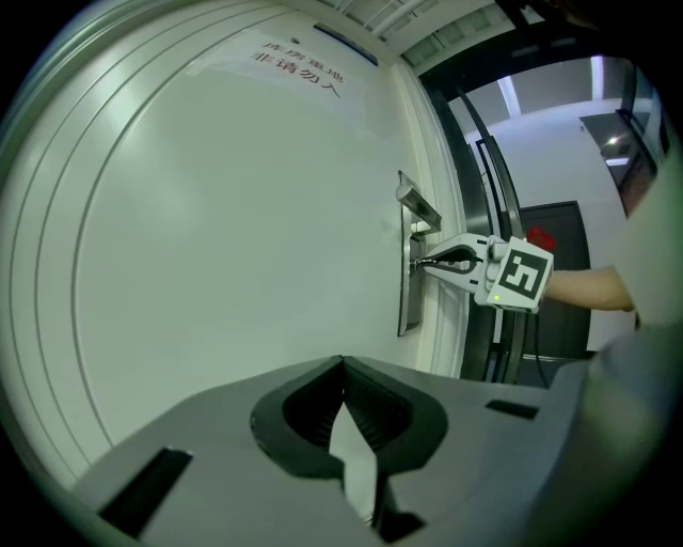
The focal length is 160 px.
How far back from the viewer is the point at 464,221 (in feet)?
1.628

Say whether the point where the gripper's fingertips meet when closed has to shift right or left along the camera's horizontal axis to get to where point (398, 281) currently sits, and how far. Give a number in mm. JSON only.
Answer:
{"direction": "right", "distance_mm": 89}

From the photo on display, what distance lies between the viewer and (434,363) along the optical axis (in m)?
0.311

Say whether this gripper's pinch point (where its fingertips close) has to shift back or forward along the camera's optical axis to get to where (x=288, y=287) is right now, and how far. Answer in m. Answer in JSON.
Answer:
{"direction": "forward", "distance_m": 0.059}

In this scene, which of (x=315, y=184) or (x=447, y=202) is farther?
(x=447, y=202)

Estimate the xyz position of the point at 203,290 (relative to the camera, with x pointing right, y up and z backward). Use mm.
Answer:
(-130, -15, -121)

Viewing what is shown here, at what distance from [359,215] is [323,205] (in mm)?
59

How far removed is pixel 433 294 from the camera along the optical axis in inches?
12.72

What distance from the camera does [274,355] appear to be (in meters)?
0.155

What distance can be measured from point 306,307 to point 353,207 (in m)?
0.154

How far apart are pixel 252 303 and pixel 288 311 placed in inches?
1.54

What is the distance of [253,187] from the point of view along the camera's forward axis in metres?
0.149

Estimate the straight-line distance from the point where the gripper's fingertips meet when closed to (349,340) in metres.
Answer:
0.108

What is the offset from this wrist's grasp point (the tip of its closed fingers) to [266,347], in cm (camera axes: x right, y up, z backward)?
(-9.0, -2.5, -4.1)

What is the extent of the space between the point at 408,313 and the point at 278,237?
253 millimetres

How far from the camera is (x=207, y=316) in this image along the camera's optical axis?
0.399 feet

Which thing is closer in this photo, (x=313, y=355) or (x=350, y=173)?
(x=313, y=355)

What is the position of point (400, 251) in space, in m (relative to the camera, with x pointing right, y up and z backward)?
(0.104, 0.040, -0.285)

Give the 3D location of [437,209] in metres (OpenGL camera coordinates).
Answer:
(0.224, 0.153, -0.342)

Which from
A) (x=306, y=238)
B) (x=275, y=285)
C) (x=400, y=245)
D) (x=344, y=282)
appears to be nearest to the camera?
(x=275, y=285)

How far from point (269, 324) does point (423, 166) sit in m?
0.496

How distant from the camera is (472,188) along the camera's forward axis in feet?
1.703

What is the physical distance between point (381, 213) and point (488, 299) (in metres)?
0.215

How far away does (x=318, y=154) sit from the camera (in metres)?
0.197

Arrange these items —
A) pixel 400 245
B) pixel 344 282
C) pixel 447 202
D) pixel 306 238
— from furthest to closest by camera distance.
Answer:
1. pixel 447 202
2. pixel 400 245
3. pixel 344 282
4. pixel 306 238

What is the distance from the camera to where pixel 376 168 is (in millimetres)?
264
